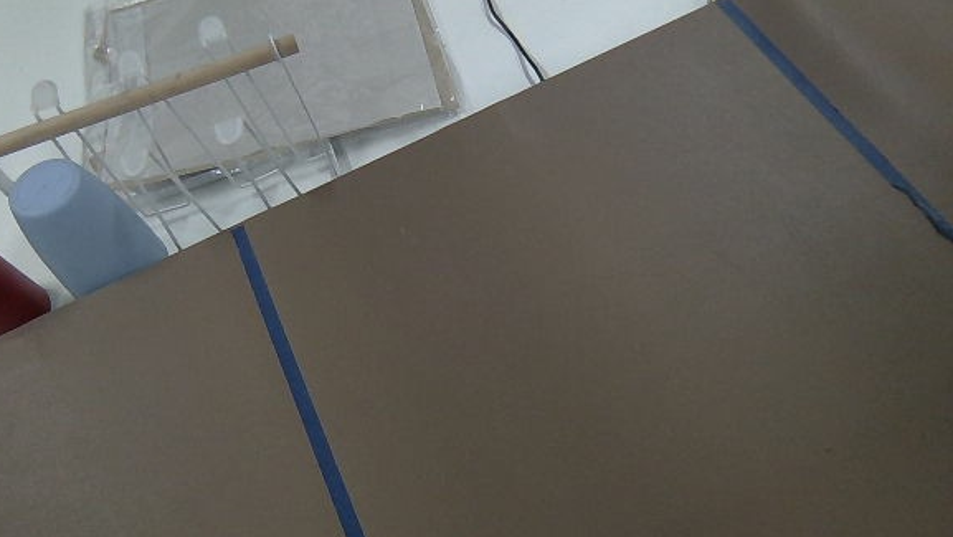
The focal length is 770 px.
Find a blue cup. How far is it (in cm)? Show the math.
Position in the image: (91, 238)
Endpoints: (43, 258), (117, 195)
Span in pixels = sqrt((117 - 43)^2 + (258 - 195)^2) = 97 px
Real span: about 6.7 cm
Depth = focal length * real span / span in pixels = 770 * 6.7 / 97 = 53.2 cm
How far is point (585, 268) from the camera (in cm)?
49.9
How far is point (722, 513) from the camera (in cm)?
42.0
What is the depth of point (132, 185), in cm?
67.9
